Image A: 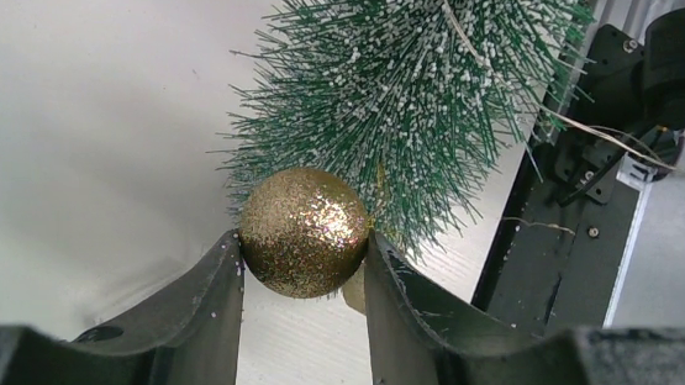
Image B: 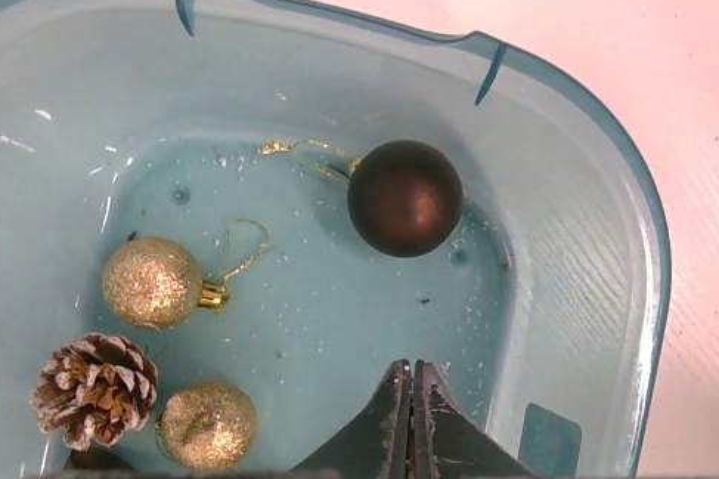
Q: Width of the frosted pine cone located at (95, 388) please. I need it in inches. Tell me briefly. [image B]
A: roughly 1.7 inches
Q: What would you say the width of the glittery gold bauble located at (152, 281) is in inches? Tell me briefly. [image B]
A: 1.4 inches
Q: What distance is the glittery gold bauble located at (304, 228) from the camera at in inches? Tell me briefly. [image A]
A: Estimated at 5.0 inches.
